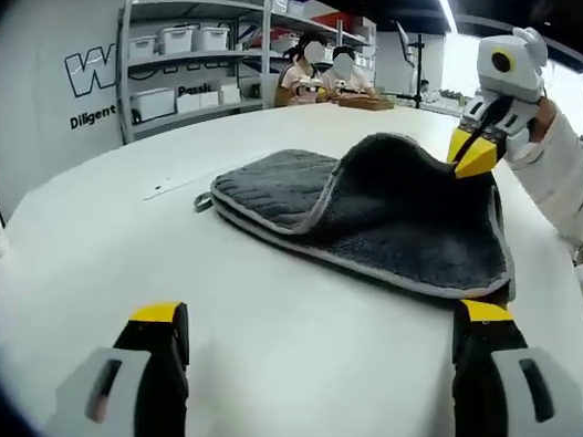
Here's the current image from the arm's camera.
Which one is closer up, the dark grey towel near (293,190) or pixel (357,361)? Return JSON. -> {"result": "pixel (357,361)"}
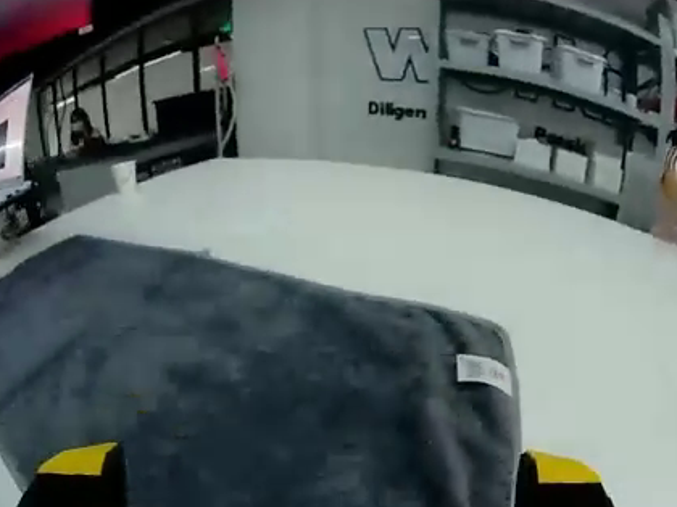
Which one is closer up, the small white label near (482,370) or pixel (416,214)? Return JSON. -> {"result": "small white label near (482,370)"}
